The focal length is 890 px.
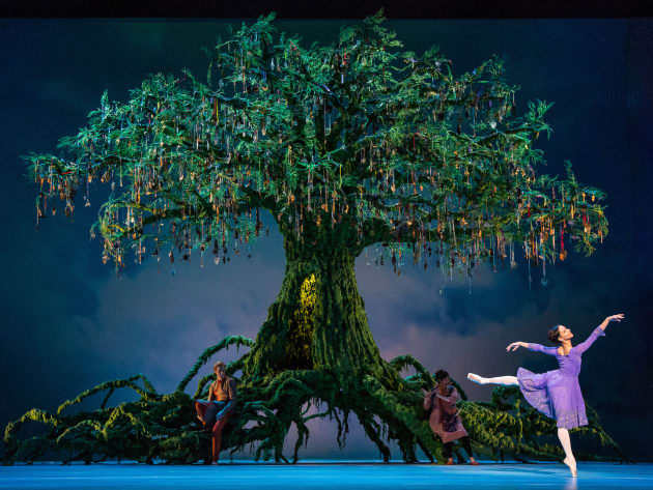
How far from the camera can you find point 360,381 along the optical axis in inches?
380

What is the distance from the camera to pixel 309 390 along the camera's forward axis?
947 centimetres

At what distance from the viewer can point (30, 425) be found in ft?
39.5

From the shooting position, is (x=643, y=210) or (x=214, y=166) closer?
(x=214, y=166)

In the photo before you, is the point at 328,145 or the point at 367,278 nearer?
the point at 328,145

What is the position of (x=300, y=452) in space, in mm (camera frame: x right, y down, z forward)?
(-369, 2891, 12352)

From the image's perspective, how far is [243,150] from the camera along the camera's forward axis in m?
9.05

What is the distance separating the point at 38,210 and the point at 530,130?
5338mm

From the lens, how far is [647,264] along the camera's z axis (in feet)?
40.4

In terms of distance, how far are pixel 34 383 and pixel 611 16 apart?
9461mm

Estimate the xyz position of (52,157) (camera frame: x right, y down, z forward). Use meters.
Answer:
(-2.92, -0.93, 9.44)

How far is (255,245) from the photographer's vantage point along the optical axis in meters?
12.3

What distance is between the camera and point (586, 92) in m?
12.6

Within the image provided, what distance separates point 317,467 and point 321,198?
2.73 metres

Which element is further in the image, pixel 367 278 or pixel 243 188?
pixel 367 278

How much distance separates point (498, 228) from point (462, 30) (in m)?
3.93

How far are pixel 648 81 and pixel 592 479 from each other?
704 centimetres

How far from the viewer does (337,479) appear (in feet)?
22.5

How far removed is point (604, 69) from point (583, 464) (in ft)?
18.8

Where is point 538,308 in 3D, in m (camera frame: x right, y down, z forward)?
(2.98, 0.89, 12.45)

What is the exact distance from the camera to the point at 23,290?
12.2 metres
